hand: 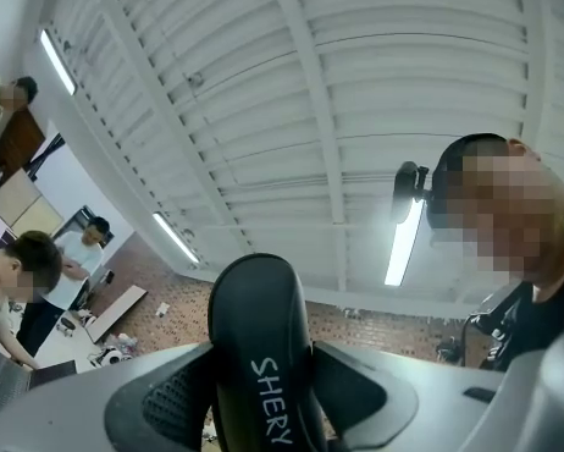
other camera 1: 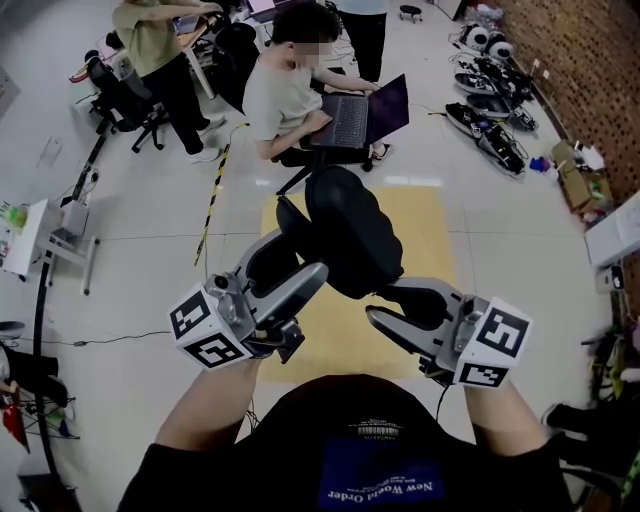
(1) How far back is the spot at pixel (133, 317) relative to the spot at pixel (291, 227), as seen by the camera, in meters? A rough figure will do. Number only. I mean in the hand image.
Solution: 0.7
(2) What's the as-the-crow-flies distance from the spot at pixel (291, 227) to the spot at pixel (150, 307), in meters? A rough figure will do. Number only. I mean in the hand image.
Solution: 3.7
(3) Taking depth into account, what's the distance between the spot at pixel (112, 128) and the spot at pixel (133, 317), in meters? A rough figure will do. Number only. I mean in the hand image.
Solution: 3.9
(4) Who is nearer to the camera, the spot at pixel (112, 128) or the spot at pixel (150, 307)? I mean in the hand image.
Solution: spot at pixel (112, 128)
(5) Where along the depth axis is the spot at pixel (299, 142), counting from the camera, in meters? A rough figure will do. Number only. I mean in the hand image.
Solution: 1.7
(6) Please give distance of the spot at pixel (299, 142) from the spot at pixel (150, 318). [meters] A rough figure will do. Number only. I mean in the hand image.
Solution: 4.3
